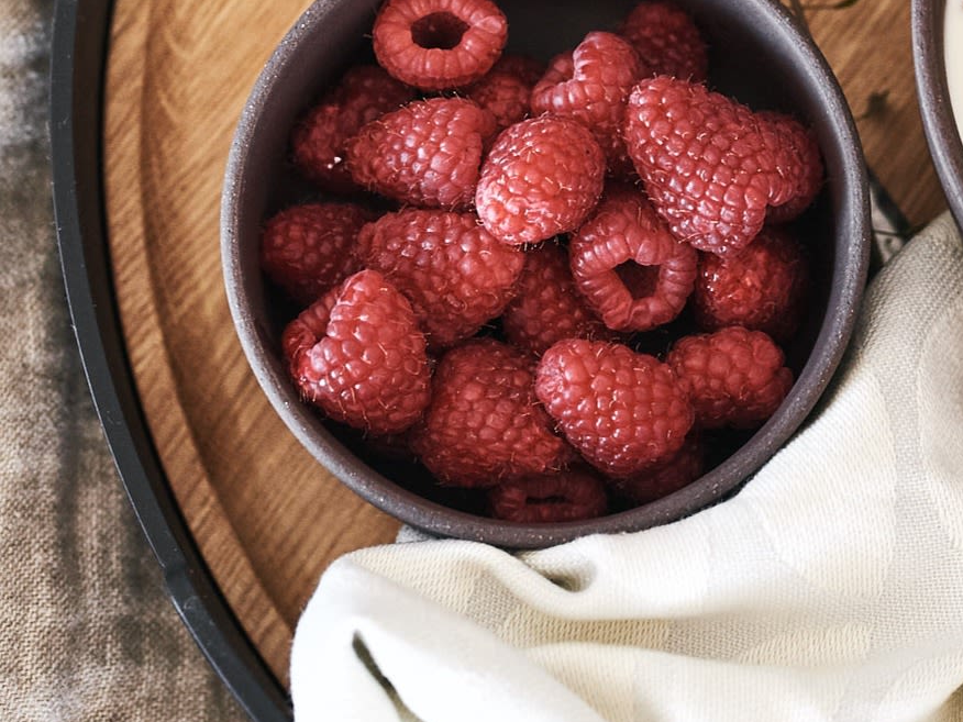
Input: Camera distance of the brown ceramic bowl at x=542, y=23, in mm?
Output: I'd estimate 509 mm.
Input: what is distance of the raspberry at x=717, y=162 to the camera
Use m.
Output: It's roughly 0.459 m from the lens.
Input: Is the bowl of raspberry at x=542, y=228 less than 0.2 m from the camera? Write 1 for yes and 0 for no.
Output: 0
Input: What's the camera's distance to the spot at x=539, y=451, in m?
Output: About 0.464 m from the camera.
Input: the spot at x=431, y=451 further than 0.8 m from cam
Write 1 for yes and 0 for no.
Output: 0
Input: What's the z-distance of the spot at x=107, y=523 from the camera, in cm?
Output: Its depth is about 53.6 cm.
